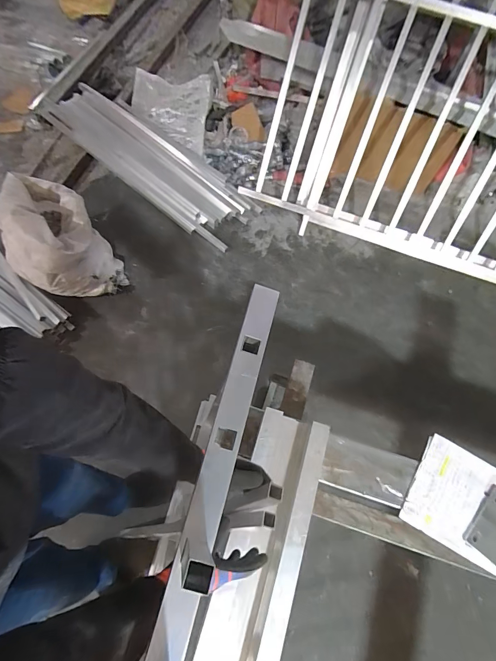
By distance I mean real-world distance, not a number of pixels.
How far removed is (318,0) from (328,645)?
3.009 meters

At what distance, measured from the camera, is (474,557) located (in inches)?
27.23

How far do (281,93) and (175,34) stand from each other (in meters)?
1.002

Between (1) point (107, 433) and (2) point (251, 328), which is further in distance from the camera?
(2) point (251, 328)

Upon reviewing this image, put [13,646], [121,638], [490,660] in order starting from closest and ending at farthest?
[13,646] < [121,638] < [490,660]

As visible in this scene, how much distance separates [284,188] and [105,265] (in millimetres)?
940

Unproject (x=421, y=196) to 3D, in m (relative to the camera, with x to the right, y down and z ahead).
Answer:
(0.887, -0.669, 1.820)

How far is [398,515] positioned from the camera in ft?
2.402

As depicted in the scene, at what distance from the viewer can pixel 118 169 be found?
1.779 metres

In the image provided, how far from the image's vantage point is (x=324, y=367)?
4.880 feet

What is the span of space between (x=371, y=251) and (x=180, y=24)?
1.756m

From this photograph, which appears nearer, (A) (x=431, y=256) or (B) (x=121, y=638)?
(B) (x=121, y=638)

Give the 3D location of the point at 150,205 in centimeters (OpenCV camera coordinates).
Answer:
(-47.6, -60.1, 176.6)

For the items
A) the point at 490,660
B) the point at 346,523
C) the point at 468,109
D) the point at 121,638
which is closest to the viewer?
the point at 121,638

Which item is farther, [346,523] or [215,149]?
[215,149]

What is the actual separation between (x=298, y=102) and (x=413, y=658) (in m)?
2.477

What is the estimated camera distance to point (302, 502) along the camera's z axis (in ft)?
2.219

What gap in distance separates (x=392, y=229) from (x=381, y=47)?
103.9cm

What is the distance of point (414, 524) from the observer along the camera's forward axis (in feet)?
2.370

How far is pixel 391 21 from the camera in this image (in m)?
1.830

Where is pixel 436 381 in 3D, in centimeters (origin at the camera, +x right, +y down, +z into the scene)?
(78.7, 22.1, 141.1)

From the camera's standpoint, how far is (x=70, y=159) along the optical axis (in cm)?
183.7

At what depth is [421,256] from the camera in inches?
67.88
